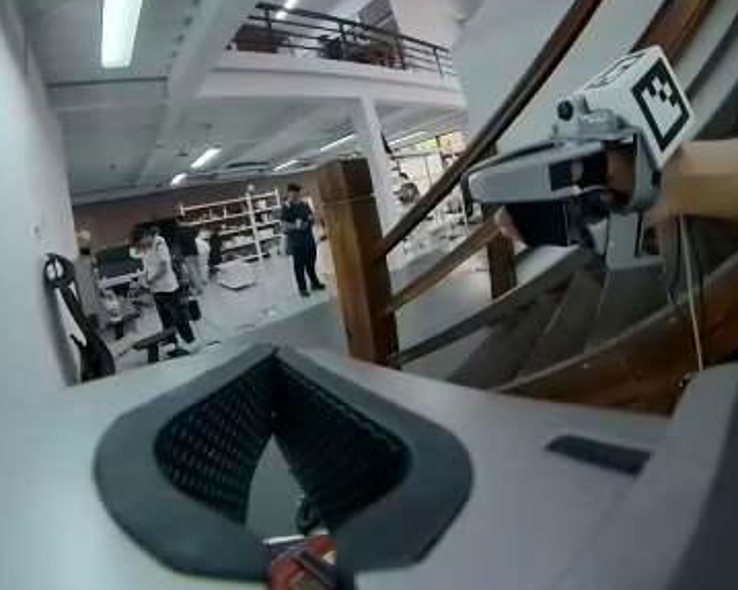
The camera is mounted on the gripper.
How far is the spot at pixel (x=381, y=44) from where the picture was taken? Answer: 3.91 m from the camera.
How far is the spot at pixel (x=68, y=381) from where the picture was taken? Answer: 1.11 m from the camera.
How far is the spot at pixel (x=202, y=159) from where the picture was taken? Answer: 3.82 m from the camera.
